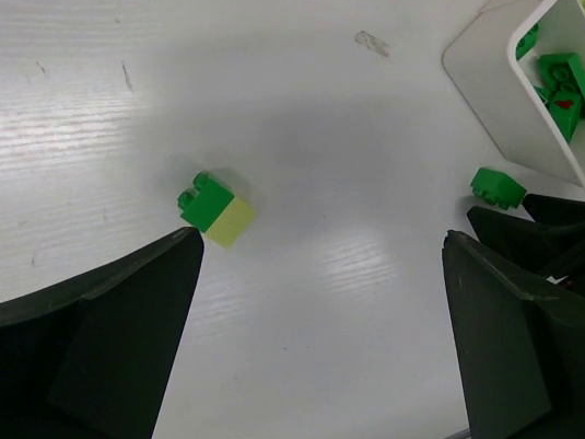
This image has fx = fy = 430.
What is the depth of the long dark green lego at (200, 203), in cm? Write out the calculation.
Actual span: about 3.1 cm
Edge pixels: (187, 220), (218, 182)
Span in pixels = sqrt((218 - 187)^2 + (220 - 182)^2) = 49 px
Distance = focal length * actual span / span in pixels = 430 * 3.1 / 49 = 27.2 cm
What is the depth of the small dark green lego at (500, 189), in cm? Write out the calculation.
Actual span: about 4.3 cm
Edge pixels: (475, 177), (521, 200)
Span in pixels = sqrt((521 - 475)^2 + (200 - 177)^2) = 51 px
Distance = focal length * actual span / span in pixels = 430 * 4.3 / 51 = 36.3 cm
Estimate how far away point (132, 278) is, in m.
0.102
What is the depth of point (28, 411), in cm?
7.1
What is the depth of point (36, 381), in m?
0.070
